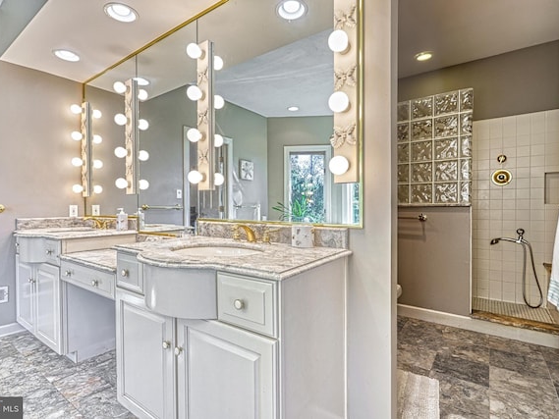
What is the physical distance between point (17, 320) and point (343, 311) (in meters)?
2.80

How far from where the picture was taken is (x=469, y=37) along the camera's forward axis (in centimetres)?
252

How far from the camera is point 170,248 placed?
1.51 meters

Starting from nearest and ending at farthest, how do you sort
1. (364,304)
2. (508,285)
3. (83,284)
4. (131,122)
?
1. (364,304)
2. (83,284)
3. (131,122)
4. (508,285)

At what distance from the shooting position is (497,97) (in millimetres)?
2911

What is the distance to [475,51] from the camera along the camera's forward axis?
109 inches

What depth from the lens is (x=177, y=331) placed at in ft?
4.10

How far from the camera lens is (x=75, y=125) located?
2.87 m

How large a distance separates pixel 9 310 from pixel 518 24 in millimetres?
4678

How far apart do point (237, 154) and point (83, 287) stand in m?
1.25

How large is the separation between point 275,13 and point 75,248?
2024 millimetres

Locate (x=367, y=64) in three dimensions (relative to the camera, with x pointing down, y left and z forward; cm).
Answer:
(-65, -39, 137)

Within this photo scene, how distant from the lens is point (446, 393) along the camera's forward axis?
5.84 feet

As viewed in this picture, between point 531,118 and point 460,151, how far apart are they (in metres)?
0.78

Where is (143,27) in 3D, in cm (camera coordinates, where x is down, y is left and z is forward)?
(-125, 93, 206)

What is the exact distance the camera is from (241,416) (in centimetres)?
106

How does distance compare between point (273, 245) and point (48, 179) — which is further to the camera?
point (48, 179)

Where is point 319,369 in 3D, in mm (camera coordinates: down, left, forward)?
(633, -158, 1208)

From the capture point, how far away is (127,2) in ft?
5.81

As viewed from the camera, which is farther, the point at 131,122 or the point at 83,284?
the point at 131,122

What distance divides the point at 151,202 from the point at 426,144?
8.12ft

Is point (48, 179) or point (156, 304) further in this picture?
point (48, 179)

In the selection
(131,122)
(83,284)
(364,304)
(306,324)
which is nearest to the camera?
(306,324)
